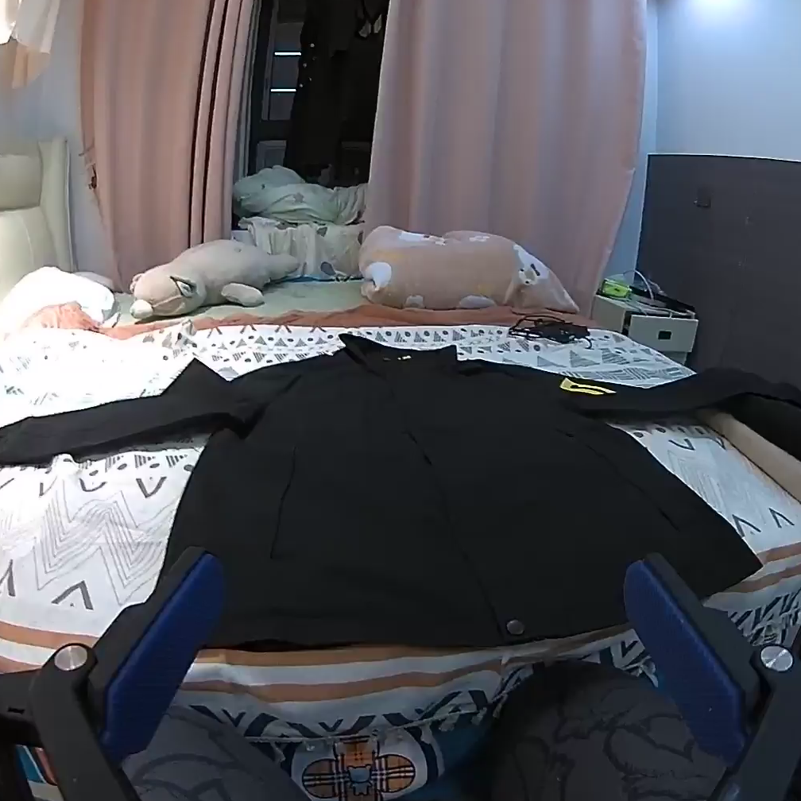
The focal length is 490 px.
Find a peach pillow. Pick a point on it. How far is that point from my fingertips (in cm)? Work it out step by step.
Where the fingertips would meet: pixel (419, 542), depth: about 13.1 cm
Peach pillow: pixel (407, 269), depth: about 133.5 cm
Ahead = object depth - fingertip depth = 133.5 - 13.1 = 120.4 cm
Right of the fingertips: about -3.8 cm
Down from the fingertips: about -44.5 cm
Distance = sqrt(ahead^2 + right^2 + down^2) = sqrt(120.4^2 + (-3.8)^2 + (-44.5)^2) = 128.4 cm
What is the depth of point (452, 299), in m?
1.349
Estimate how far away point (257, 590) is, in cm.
34.9
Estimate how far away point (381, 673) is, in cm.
32.7
